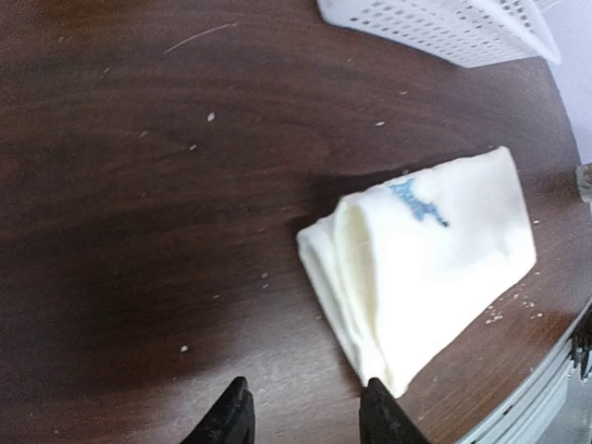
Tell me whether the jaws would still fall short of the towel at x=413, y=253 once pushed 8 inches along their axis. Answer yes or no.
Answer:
no
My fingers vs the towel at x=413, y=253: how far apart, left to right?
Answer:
right by 2.5 inches
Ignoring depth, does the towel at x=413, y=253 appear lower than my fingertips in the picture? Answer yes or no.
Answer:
no
